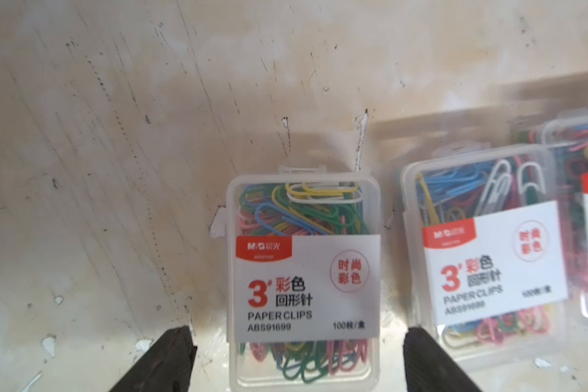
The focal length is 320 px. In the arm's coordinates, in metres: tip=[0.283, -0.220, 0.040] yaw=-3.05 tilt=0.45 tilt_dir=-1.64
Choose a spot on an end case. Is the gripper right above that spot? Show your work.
End case: at (311, 277)
Spot straight below the gripper: (288, 340)
Gap right in the picture: about 0.008 m
Gap up in the picture: about 0.019 m
Picture right, in the arm's axes = (cos(yaw), sin(yaw)) = (cos(-3.05), sin(-3.05)) = (-0.996, -0.091)
Picture up, in the arm's axes = (-sin(yaw), cos(yaw)) = (0.091, -0.996)
Move = gap right * picture right + gap up * picture up = 0.008 * (-0.996, -0.091) + 0.019 * (0.091, -0.996) = (-0.006, -0.020) m
Target = tip + move = (0.283, -0.220) + (-0.006, -0.020) = (0.277, -0.240) m
Distance to move = sqrt((-0.006)^2 + (-0.020)^2) = 0.021 m
Lined up (within 0.02 m)? 0.021 >= 0.02, so no
